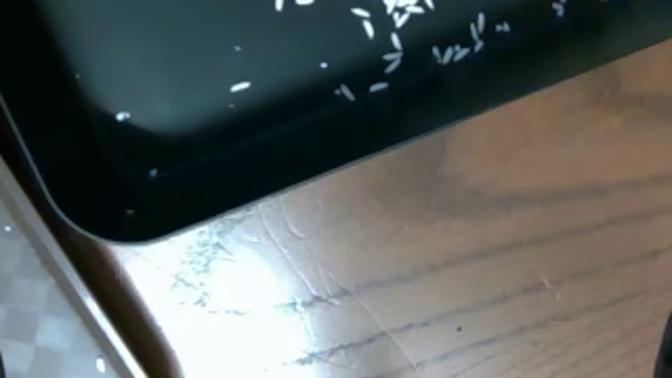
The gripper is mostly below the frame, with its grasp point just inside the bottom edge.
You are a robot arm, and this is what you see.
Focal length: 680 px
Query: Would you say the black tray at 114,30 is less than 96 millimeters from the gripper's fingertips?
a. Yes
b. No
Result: b.
